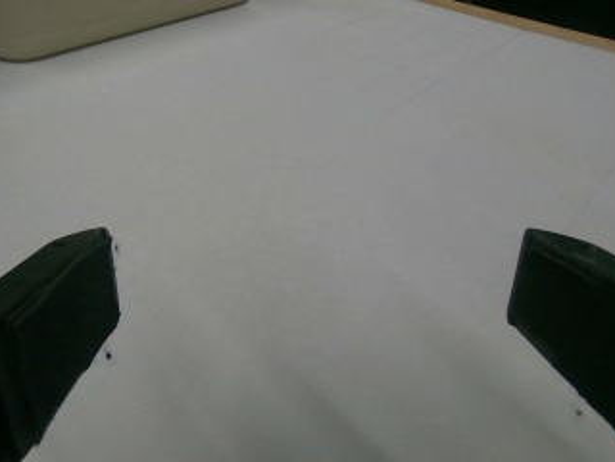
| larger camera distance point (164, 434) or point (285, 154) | point (285, 154) |
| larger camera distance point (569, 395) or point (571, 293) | point (569, 395) |
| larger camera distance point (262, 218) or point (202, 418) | point (262, 218) |
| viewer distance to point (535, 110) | 284 mm |
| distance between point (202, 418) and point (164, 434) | 12 mm |
